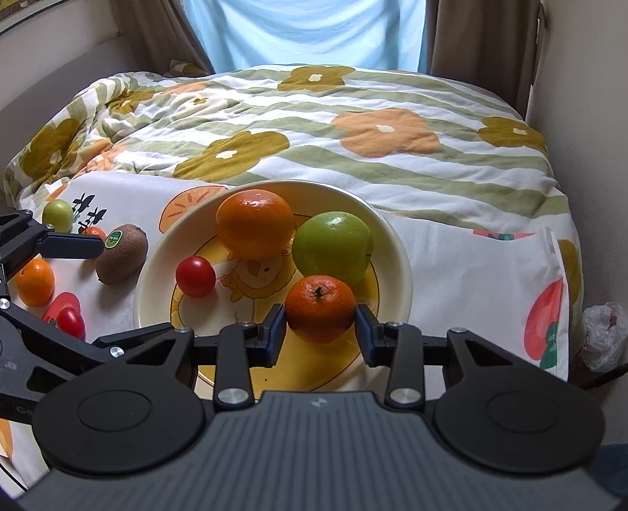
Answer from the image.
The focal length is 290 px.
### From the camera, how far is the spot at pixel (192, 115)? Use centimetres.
91.1cm

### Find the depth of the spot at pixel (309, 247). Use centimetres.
19.4cm

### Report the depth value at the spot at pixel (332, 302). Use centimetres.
12.9cm

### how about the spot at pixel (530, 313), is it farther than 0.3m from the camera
no

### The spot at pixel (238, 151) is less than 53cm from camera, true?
no

